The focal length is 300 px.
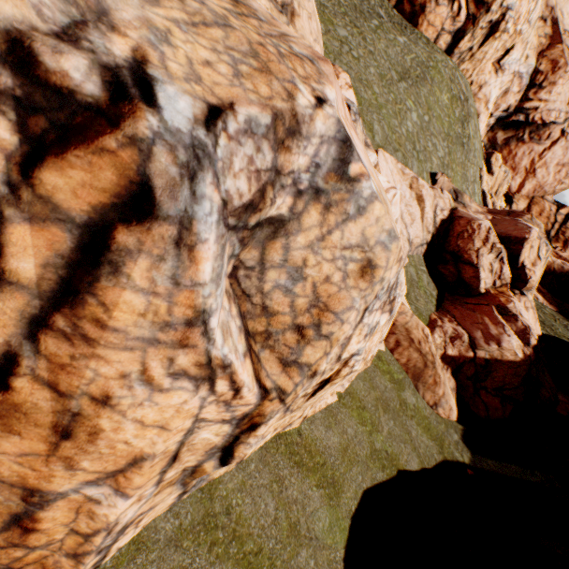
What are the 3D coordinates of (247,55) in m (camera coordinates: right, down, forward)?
(-0.52, -3.21, 4.28)

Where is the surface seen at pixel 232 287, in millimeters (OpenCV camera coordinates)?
(-914, 65, 5298)

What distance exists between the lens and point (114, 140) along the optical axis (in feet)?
10.0

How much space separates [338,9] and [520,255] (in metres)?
24.2

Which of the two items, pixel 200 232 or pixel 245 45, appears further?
pixel 245 45

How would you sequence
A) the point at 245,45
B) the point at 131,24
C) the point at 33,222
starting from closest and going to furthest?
the point at 33,222
the point at 131,24
the point at 245,45

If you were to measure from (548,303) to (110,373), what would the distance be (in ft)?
142

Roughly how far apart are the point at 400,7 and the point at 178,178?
42.7 metres

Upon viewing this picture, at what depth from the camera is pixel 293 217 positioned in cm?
520

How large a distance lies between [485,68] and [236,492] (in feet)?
185

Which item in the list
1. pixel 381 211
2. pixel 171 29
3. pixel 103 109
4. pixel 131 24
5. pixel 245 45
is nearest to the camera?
pixel 103 109

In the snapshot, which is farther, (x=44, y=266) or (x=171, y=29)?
(x=171, y=29)

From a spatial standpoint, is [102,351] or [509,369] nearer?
[102,351]

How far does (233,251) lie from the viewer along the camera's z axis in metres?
4.86

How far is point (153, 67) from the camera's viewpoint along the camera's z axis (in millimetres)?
3485

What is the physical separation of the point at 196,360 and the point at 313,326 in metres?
2.27

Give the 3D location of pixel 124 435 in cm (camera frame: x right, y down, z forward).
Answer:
(-242, 230, 453)

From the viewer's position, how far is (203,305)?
4022 millimetres

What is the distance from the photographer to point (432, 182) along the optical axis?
26120 millimetres

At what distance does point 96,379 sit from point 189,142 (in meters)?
3.21

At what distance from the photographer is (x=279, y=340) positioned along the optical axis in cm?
553

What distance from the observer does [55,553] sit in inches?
209

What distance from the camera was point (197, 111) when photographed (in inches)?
142
